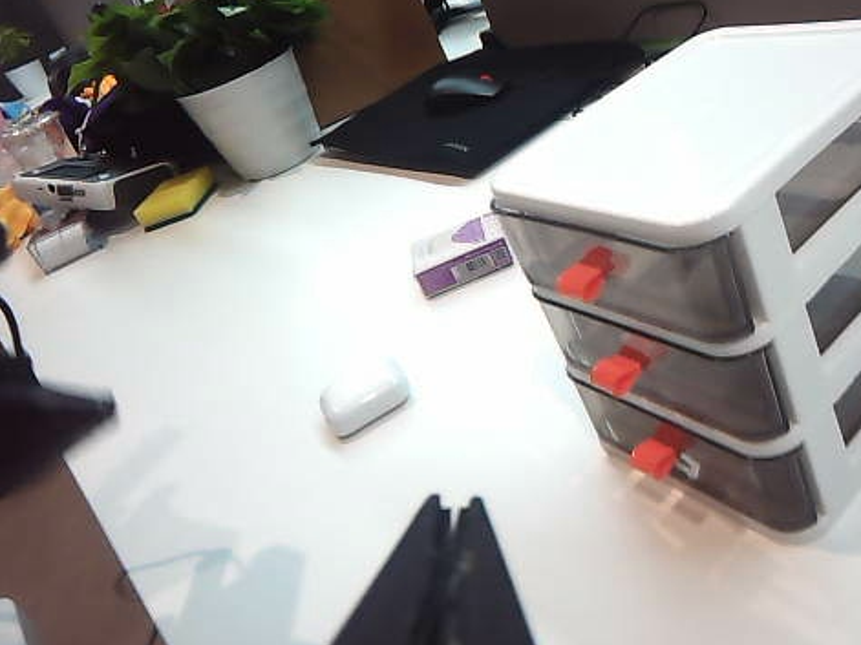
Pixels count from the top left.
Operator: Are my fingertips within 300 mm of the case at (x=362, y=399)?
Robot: No.
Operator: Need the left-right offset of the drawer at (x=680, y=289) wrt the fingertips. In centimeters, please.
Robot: 5.8 cm to the right.
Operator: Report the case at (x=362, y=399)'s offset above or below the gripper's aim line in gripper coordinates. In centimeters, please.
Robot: 28.7 cm down.
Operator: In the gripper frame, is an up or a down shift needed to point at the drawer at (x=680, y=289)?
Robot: Down.
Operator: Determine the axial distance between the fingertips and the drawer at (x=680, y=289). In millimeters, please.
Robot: 179 mm.
